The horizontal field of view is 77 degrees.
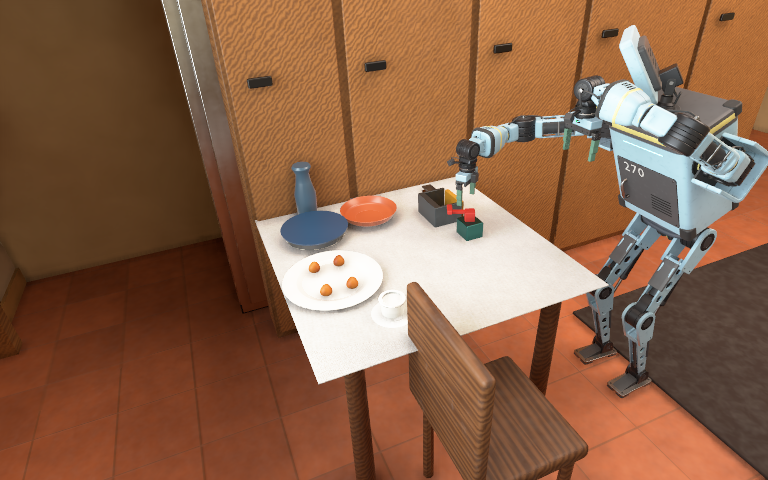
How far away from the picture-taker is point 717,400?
2151 millimetres

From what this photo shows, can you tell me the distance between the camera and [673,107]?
1.63 metres

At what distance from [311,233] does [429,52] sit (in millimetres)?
977

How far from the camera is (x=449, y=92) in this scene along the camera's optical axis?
2324 mm

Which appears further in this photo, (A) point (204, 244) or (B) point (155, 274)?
(A) point (204, 244)

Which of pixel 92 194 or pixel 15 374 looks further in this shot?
pixel 92 194

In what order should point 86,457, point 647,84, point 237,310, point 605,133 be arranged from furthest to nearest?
point 237,310 → point 86,457 → point 605,133 → point 647,84

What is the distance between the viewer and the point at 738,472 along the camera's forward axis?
1892 millimetres

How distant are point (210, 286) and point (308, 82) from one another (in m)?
1.64

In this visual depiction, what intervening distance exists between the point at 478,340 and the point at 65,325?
238.5 centimetres

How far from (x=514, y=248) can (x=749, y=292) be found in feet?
5.81

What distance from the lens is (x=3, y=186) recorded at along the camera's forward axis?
9.605ft

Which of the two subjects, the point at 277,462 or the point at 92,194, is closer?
the point at 277,462

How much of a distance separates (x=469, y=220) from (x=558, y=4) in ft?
3.92

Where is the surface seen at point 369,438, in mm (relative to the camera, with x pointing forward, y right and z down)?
(1758, -53, 720)

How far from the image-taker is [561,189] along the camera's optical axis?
295.6 centimetres

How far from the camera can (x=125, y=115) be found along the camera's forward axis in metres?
3.00

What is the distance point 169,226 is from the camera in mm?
3437

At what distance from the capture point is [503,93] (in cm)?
244.5

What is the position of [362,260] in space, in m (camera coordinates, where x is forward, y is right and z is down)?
(1.921, -0.085, 0.081)

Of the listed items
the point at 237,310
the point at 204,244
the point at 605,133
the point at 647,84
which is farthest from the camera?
the point at 204,244

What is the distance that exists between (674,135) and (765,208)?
307.3 centimetres

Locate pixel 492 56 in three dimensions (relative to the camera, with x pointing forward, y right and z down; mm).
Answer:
(2322, 520, -879)
